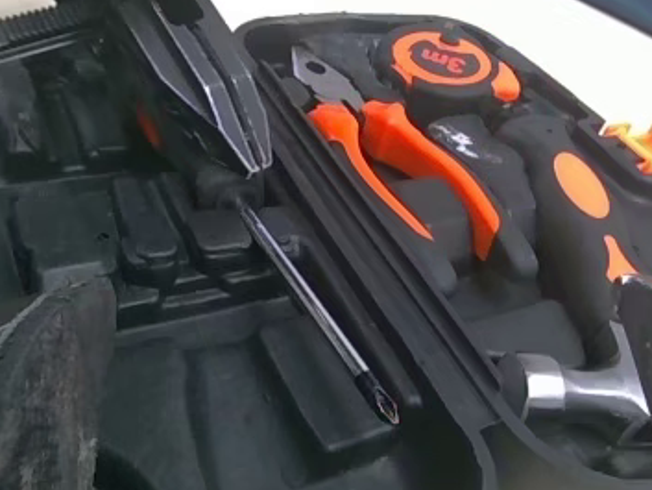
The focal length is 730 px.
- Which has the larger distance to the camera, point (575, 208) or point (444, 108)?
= point (444, 108)
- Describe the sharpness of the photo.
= Slightly soft and grainy
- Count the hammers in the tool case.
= One hammer
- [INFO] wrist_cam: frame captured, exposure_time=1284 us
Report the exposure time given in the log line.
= 1284 us
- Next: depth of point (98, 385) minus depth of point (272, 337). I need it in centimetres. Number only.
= -12.0
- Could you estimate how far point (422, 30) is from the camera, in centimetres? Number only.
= 35.1
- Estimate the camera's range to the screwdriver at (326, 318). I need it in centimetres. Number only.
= 21.4
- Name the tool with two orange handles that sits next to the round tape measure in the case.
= Pliers
